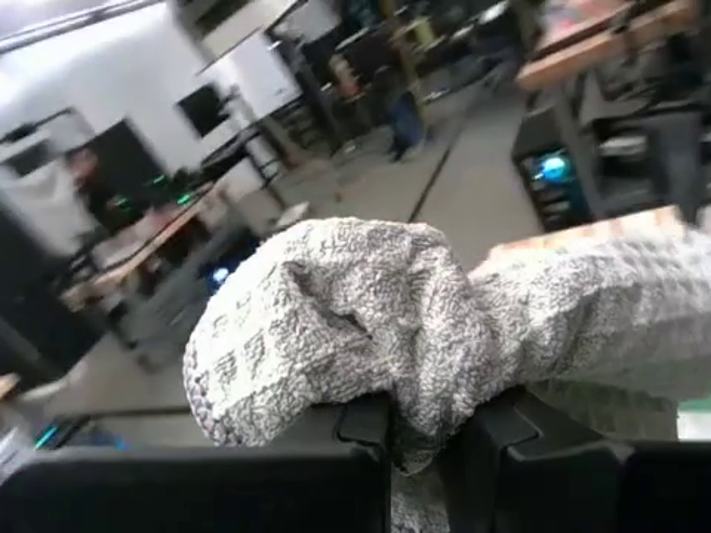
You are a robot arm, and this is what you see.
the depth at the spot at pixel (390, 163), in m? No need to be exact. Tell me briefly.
4.7 meters.
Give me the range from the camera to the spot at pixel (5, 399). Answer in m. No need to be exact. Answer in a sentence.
Its depth is about 2.3 meters.
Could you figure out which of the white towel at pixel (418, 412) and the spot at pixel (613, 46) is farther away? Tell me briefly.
Probably the spot at pixel (613, 46).
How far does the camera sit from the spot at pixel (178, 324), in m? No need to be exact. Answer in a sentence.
That's 3.6 meters.
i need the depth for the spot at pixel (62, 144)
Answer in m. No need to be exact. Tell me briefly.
3.8 meters, roughly.
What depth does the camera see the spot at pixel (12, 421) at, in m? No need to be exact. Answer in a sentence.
The depth is 2.3 meters.
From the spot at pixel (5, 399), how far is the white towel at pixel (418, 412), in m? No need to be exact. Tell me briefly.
About 2.8 meters, straight-line.
